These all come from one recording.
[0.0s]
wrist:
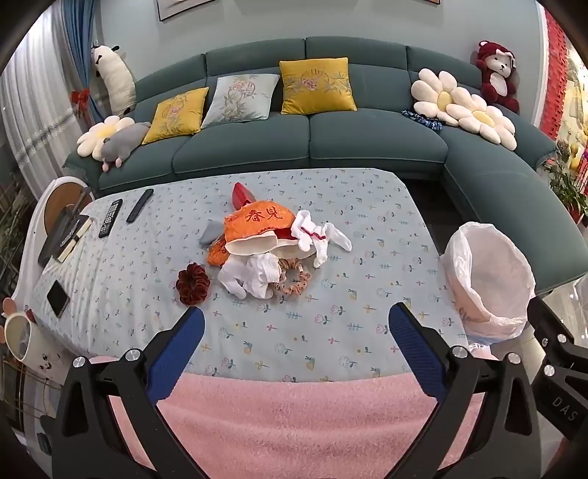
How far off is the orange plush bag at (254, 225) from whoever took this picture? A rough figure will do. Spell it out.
Thirty-nine centimetres.
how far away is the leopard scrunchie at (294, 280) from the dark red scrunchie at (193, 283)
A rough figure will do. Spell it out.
Eighteen centimetres.
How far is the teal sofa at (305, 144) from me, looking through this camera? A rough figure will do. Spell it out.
Ninety-five centimetres.
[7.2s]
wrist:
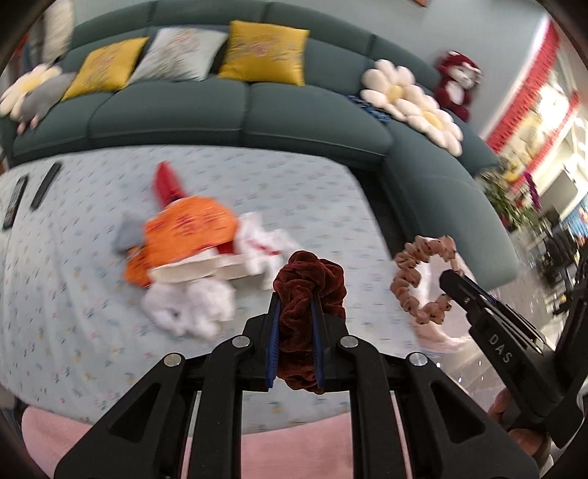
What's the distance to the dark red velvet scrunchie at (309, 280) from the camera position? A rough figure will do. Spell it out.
Twelve centimetres.
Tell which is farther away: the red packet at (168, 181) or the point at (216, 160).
The point at (216, 160).
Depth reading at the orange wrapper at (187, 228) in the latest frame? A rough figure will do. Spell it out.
Twenty-six centimetres.
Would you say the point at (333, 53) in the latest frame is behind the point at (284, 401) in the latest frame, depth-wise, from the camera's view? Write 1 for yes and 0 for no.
1
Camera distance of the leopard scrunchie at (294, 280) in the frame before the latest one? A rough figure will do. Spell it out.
Thirty-nine centimetres.
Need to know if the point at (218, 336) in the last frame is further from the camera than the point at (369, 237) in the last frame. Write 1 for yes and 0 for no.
0
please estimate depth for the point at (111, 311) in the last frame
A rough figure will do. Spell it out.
Twenty-three centimetres.
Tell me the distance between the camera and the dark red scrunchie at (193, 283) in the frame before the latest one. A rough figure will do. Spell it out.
Thirty-eight centimetres.
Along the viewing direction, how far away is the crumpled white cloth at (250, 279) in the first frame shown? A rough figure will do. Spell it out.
Thirty-seven centimetres.
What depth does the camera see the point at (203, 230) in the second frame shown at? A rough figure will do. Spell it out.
Twenty-seven centimetres.
